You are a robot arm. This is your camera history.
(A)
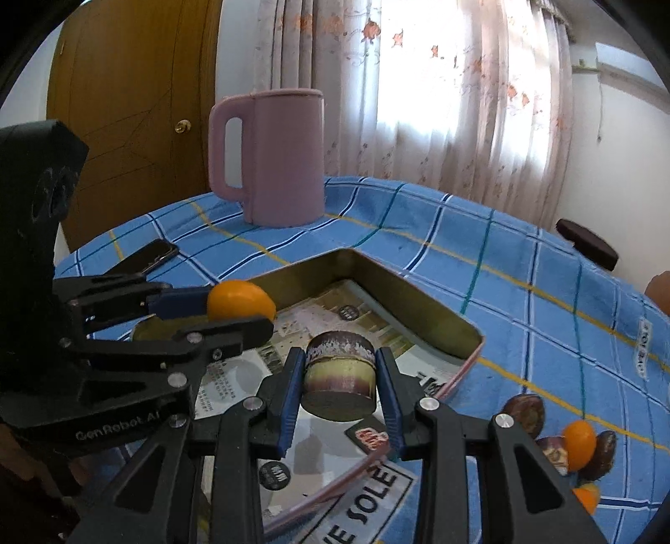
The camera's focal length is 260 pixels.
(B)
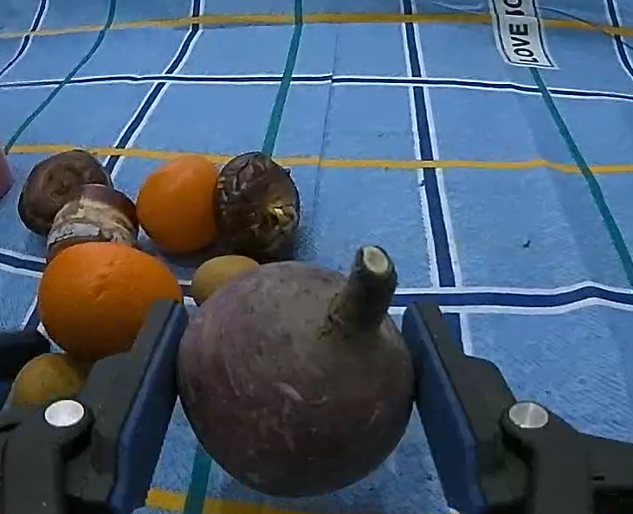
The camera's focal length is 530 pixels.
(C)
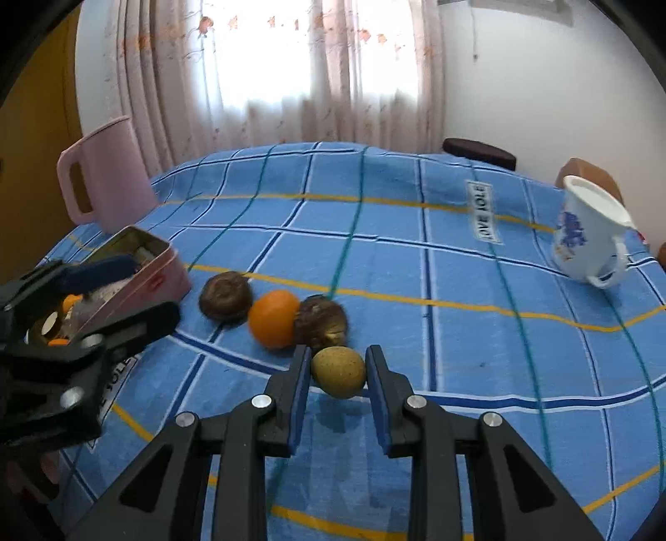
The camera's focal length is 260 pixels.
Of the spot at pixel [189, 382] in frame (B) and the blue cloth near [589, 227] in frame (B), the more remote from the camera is the blue cloth near [589, 227] in frame (B).
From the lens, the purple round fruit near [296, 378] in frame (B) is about 4 inches away.
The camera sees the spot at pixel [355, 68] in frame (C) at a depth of 43 inches.
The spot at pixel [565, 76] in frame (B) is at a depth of 11 inches.
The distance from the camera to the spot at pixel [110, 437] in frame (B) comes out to 3 inches.
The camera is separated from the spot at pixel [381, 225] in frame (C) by 11 inches.
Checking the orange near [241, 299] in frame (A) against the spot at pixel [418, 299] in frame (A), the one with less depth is the orange near [241, 299] in frame (A).
